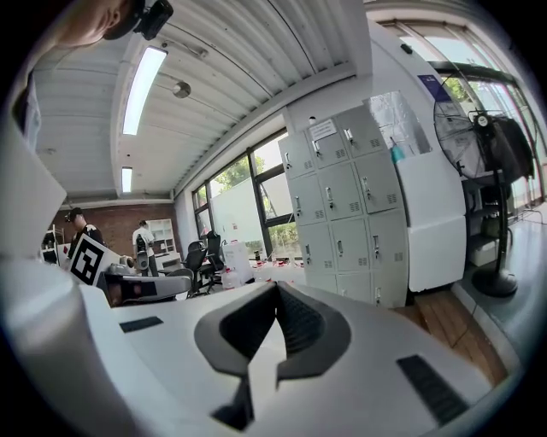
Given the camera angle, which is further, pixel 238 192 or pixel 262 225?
pixel 238 192

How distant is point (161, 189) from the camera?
3.474 m

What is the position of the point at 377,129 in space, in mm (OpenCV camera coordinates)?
(808, -726, 742)

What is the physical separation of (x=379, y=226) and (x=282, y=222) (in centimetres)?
144.0

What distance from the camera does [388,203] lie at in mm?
775

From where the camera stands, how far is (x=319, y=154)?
1.026 metres

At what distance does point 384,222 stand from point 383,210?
0.090m

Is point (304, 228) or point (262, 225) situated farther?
point (262, 225)

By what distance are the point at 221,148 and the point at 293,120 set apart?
4.997 feet

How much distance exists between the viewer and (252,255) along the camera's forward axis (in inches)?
101.27

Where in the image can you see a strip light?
[141,78]

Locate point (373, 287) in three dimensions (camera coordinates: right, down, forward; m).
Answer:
(0.805, 0.553, 0.851)

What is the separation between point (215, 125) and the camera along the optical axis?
1.917 meters

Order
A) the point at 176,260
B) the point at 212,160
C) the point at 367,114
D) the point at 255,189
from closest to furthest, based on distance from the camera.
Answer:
the point at 367,114 < the point at 255,189 < the point at 212,160 < the point at 176,260

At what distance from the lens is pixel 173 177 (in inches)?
124.39

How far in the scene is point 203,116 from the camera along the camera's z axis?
161.1cm

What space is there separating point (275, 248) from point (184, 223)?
3.293 meters

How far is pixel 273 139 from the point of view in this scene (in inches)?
84.56
